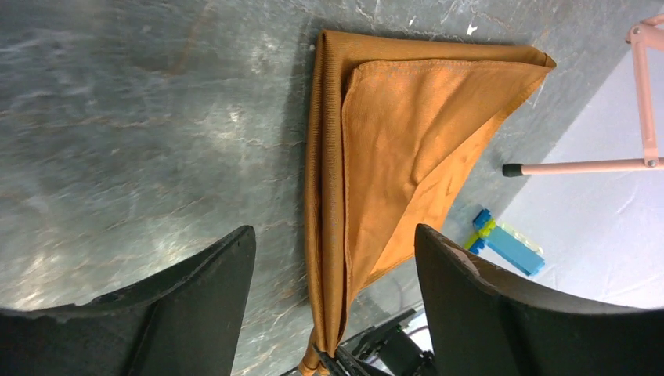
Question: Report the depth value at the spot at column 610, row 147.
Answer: 655 millimetres.

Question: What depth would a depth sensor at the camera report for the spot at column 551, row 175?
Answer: Roughly 709 millimetres from the viewpoint.

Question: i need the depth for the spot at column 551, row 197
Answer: Approximately 708 millimetres.

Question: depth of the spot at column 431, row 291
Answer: 119 millimetres.

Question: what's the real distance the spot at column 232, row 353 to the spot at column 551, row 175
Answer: It comes to 774 millimetres.

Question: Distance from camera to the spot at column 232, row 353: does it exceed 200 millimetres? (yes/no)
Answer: No.

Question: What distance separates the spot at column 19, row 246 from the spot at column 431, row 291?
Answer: 133 millimetres or so.

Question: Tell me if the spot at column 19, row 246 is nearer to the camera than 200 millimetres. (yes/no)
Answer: Yes.

